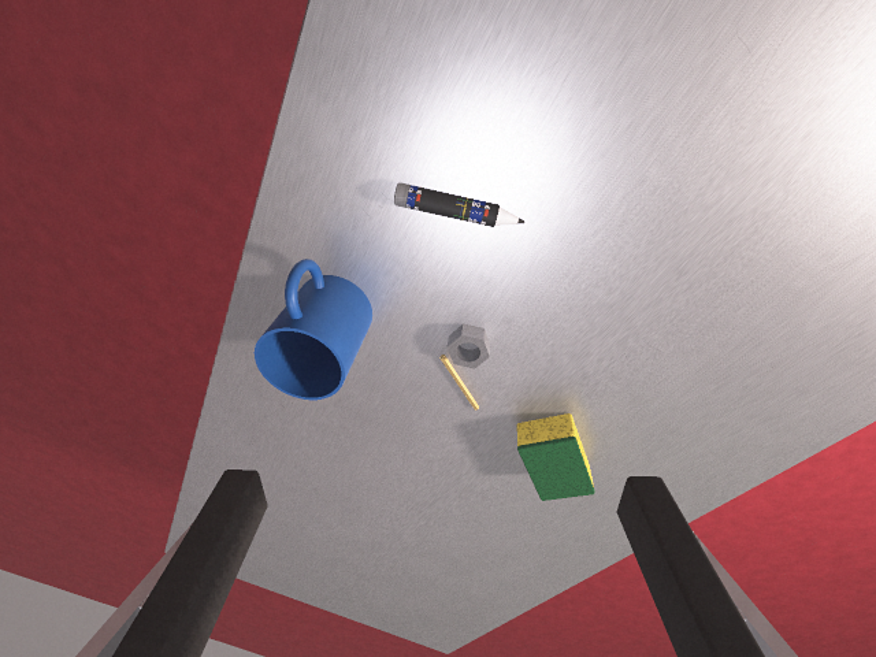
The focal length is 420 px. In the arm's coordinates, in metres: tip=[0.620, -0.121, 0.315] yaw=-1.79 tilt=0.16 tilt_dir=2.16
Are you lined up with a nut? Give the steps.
Nut: at (466, 353)
Spot straight below the gripper: (485, 165)
Error right in the image: about -0.008 m
Error up in the image: about -0.187 m
Image right, in the arm's axes = (cos(yaw), sin(yaw)) = (cos(-1.79), sin(-1.79)) = (-0.217, -0.976)
Image up, in the arm's axes = (-sin(yaw), cos(yaw)) = (0.976, -0.217)
Move = error right * image right + error up * image up = -0.008 * (-0.217, -0.976) + (-0.187) * (0.976, -0.217) = (-0.181, 0.048) m
New position = tip + move = (0.620, -0.121) + (-0.181, 0.048) = (0.439, -0.073) m
Distance to move = sqrt((-0.181)^2 + 0.048^2) = 0.187 m
Lined up (within 0.02 m)? 0.187 >= 0.02, so no
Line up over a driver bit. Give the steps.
Driver bit: at (459, 382)
Spot straight below the gripper: (485, 165)
Error right in the image: about -0.014 m
Error up in the image: about -0.230 m
Image right, in the arm's axes = (cos(yaw), sin(yaw)) = (cos(-1.79), sin(-1.79)) = (-0.217, -0.976)
Image up, in the arm's axes = (-sin(yaw), cos(yaw)) = (0.976, -0.217)
Move = error right * image right + error up * image up = -0.014 * (-0.217, -0.976) + (-0.230) * (0.976, -0.217) = (-0.221, 0.064) m
New position = tip + move = (0.620, -0.121) + (-0.221, 0.064) = (0.399, -0.057) m
Distance to move = sqrt((-0.221)^2 + 0.064^2) = 0.230 m
Already lined up (within 0.02 m)? 0.230 >= 0.02, so no
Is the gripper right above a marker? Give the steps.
Marker: at (453, 205)
Spot straight below the gripper: (485, 165)
Error right in the image: about -0.024 m
Error up in the image: about -0.028 m
Image right, in the arm's axes = (cos(yaw), sin(yaw)) = (cos(-1.79), sin(-1.79)) = (-0.217, -0.976)
Image up, in the arm's axes = (-sin(yaw), cos(yaw)) = (0.976, -0.217)
Move = error right * image right + error up * image up = -0.024 * (-0.217, -0.976) + (-0.028) * (0.976, -0.217) = (-0.022, 0.029) m
New position = tip + move = (0.620, -0.121) + (-0.022, 0.029) = (0.598, -0.092) m
Distance to move = sqrt((-0.022)^2 + 0.029^2) = 0.036 m
Lined up (within 0.02 m)? 0.036 >= 0.02, so no
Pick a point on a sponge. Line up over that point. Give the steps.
Sponge: at (555, 457)
Spot straight below the gripper: (485, 165)
Error right in the image: about 0.097 m
Error up in the image: about -0.298 m
Image right, in the arm's axes = (cos(yaw), sin(yaw)) = (cos(-1.79), sin(-1.79)) = (-0.217, -0.976)
Image up, in the arm's axes = (-sin(yaw), cos(yaw)) = (0.976, -0.217)
Move = error right * image right + error up * image up = 0.097 * (-0.217, -0.976) + (-0.298) * (0.976, -0.217) = (-0.312, -0.030) m
New position = tip + move = (0.620, -0.121) + (-0.312, -0.030) = (0.308, -0.151) m
Distance to move = sqrt((-0.312)^2 + (-0.030)^2) = 0.313 m
Already lined up (within 0.02 m)? 0.313 >= 0.02, so no
